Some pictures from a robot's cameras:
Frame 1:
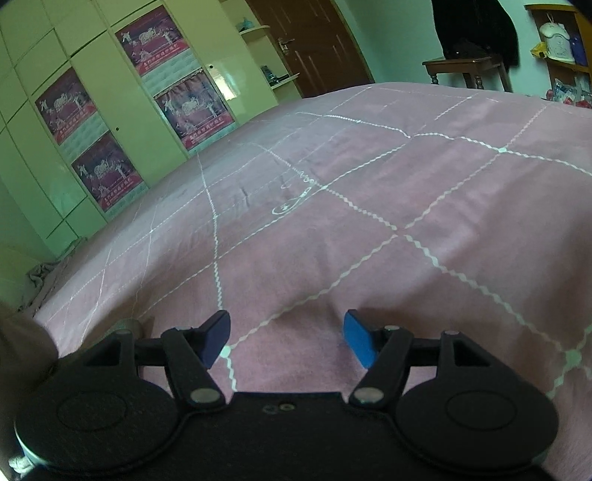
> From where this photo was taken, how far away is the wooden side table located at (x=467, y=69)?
About 131 centimeters
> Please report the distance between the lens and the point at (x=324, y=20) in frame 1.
About 228 centimeters
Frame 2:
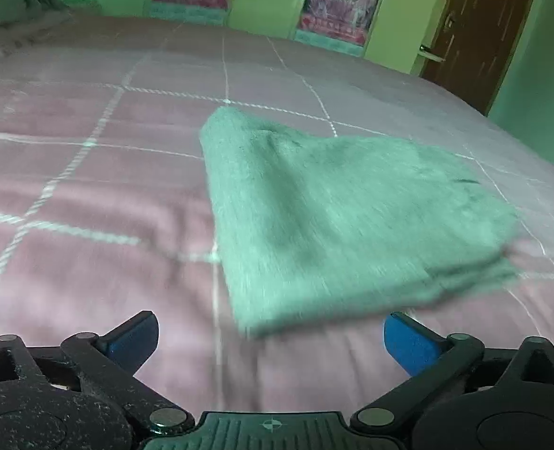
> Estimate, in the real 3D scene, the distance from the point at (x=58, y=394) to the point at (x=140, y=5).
About 198 centimeters
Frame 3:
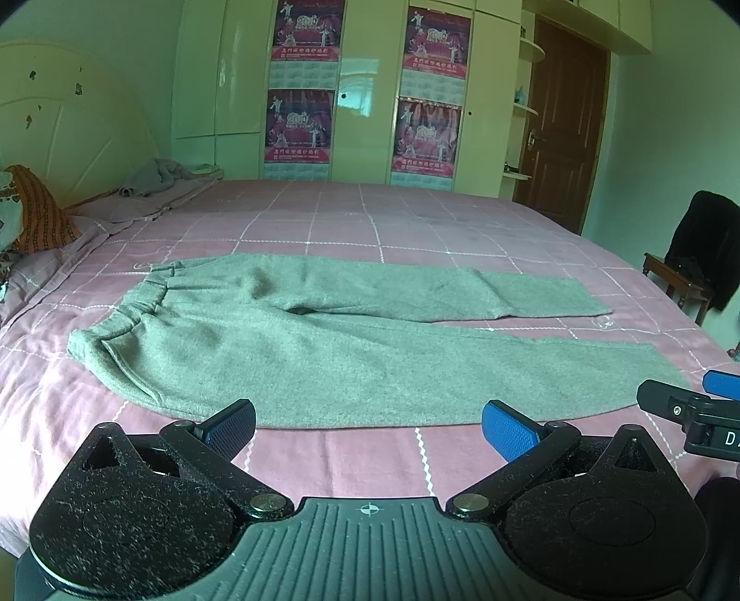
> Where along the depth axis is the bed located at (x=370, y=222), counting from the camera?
About 94 centimeters
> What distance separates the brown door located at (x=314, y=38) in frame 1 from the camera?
About 233 centimeters
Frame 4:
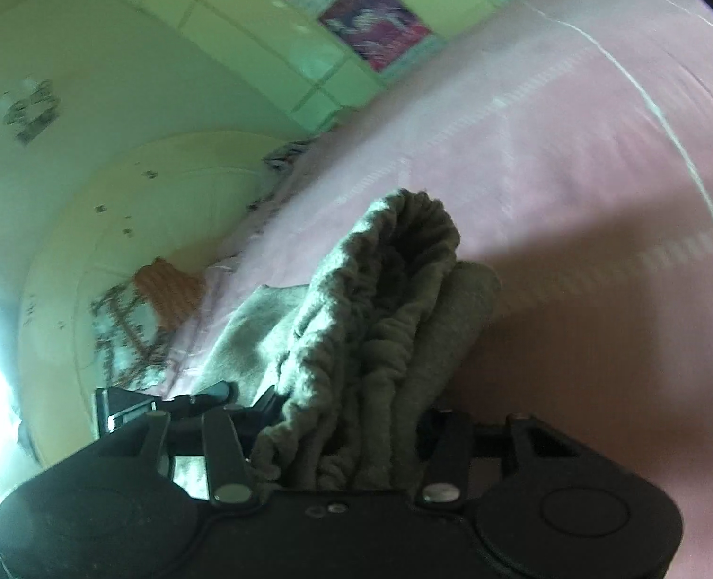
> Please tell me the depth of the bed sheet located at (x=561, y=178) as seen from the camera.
About 24 centimeters
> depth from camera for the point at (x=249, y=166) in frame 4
About 161 centimeters
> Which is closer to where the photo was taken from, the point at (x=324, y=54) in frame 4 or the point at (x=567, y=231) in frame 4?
The point at (x=567, y=231) in frame 4
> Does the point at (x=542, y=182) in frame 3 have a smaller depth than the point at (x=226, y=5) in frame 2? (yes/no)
No
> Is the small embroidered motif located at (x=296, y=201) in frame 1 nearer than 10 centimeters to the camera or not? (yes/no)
No
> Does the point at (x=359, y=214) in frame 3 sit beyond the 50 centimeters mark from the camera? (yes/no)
Yes
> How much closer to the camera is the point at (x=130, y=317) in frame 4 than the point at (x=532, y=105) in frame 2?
147 centimeters
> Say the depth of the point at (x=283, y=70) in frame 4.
About 174 centimeters
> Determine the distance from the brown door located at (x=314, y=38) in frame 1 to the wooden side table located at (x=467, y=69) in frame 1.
About 169 centimeters
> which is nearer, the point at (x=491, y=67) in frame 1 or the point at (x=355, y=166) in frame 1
The point at (x=355, y=166) in frame 1
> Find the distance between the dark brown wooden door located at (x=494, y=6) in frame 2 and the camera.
About 214 centimeters
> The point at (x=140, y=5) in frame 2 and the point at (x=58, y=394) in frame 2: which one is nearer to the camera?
The point at (x=58, y=394) in frame 2
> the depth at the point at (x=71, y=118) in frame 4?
About 104 centimeters
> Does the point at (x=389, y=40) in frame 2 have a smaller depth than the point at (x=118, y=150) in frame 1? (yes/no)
No
